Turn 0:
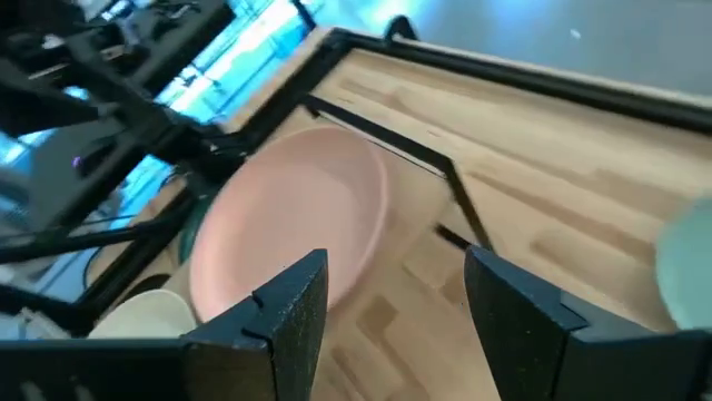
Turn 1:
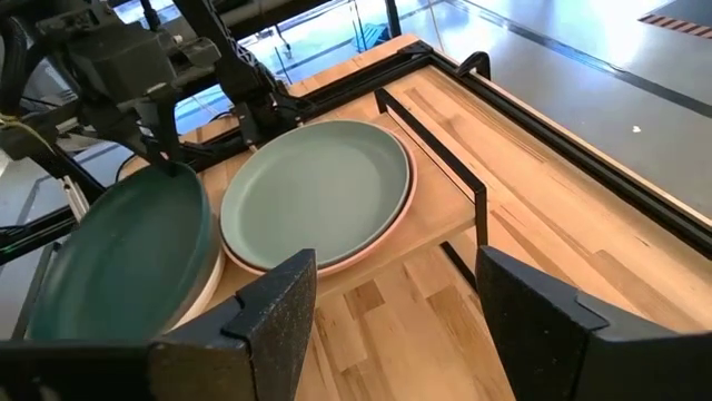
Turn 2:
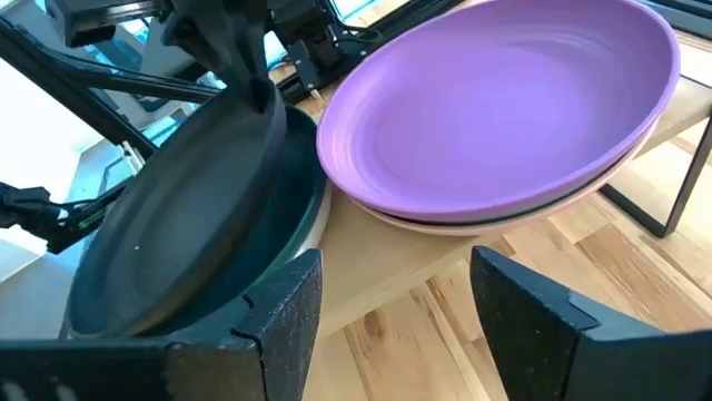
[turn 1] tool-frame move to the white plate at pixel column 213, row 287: Left 14.4 cm, then down 12.8 cm, then forward 17.5 cm
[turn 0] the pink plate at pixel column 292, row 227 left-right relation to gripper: Left
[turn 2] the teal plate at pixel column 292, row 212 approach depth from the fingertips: 12.7 cm
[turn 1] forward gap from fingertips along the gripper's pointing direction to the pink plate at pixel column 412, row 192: 19.9 cm
